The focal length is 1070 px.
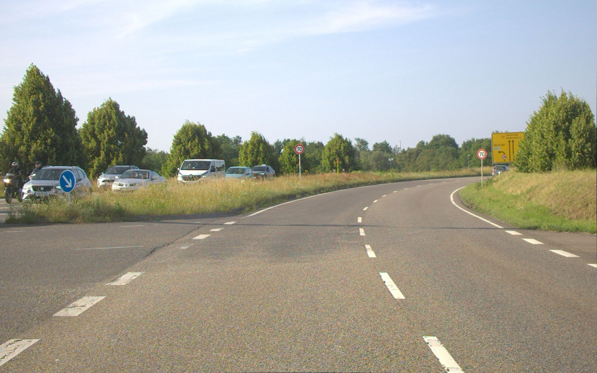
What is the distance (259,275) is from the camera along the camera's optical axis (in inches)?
592

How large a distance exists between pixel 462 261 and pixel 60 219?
13007mm

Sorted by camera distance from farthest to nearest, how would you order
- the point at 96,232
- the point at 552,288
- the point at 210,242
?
the point at 96,232 > the point at 210,242 > the point at 552,288

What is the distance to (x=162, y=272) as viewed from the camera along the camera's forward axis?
15313 millimetres

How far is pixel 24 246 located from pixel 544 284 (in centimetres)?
996

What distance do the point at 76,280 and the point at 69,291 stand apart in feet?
3.87

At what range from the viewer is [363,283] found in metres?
14.1

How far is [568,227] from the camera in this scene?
27206 millimetres

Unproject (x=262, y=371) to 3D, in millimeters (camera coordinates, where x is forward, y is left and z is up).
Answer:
(7939, 250, -1399)

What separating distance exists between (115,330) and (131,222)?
1773 cm

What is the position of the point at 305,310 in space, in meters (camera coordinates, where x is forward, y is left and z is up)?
(11.39, -0.09, -1.36)

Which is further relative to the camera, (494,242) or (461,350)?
(494,242)

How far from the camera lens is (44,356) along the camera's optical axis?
27.7 feet

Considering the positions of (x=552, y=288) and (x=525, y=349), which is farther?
(x=552, y=288)

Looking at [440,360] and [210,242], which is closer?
[440,360]

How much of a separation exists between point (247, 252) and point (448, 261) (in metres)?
3.66

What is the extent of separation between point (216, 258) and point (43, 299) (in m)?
5.87

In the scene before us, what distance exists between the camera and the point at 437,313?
1137cm

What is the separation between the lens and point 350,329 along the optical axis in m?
10.1

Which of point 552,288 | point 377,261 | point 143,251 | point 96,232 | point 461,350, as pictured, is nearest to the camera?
point 461,350

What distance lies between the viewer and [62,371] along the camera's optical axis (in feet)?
26.1

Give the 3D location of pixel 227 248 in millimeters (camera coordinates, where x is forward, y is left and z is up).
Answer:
(19780, 1281, -1216)

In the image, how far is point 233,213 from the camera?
32902mm
